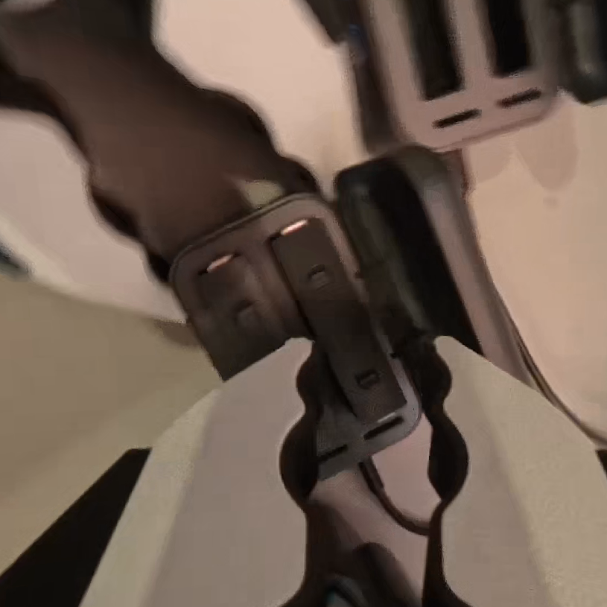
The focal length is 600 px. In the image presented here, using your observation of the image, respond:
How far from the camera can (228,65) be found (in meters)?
0.139

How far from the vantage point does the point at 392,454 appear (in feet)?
0.739

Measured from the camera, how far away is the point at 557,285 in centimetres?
22.0

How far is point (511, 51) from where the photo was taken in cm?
16.4

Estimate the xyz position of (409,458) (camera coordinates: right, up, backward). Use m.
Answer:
(0.043, -0.062, -0.226)

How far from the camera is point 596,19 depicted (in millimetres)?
156

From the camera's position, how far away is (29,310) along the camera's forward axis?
0.207m

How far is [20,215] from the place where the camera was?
0.146 meters

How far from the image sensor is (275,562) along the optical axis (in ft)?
0.238

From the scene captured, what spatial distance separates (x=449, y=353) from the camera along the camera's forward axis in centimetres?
11.6
